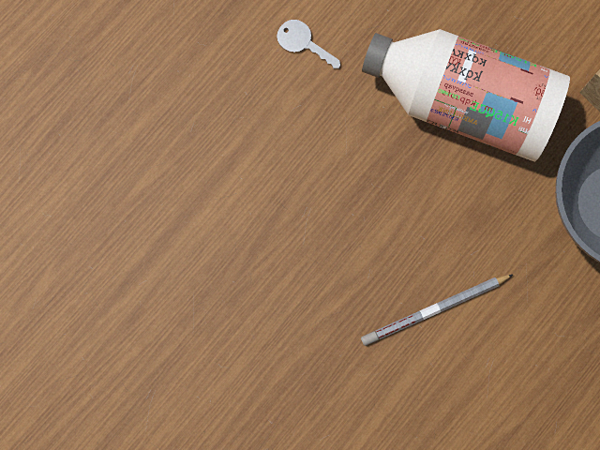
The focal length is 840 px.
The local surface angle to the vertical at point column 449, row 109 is 37°.
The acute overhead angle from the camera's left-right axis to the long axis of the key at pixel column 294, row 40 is 27°.
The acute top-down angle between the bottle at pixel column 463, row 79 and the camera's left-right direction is 21°.
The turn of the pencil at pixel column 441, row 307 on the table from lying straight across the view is 23°.
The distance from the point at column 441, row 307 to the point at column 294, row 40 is 23.4 cm.
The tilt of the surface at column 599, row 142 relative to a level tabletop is 61°.
